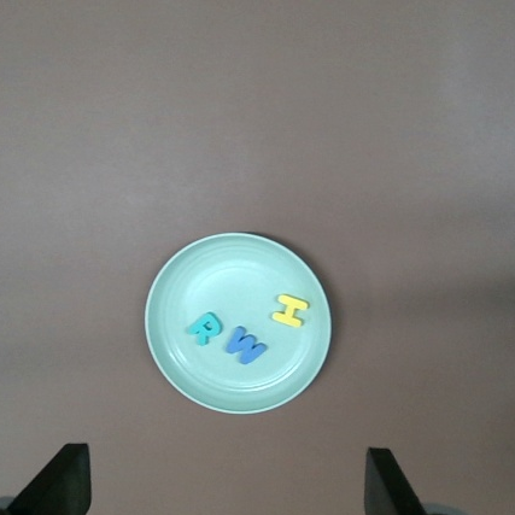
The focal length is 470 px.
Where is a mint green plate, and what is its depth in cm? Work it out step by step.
Location: (232, 276)
Endpoints: (172, 258), (303, 389)
Apparent span = sqrt((303 - 172)^2 + (389 - 258)^2) = 185 px
Real span: about 19.9 cm
Distance from the camera = focal length * real span / apparent span = 470 * 19.9 / 185 = 50.6 cm
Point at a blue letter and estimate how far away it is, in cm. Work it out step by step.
Location: (245, 344)
Endpoints: (232, 337), (256, 356)
Apparent span = sqrt((256 - 232)^2 + (356 - 337)^2) = 31 px
Real span: about 3.5 cm
Distance from the camera = focal length * real span / apparent span = 470 * 3.5 / 31 = 53.1 cm
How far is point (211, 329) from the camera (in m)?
0.52
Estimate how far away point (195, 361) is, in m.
0.53
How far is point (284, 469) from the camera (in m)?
0.56
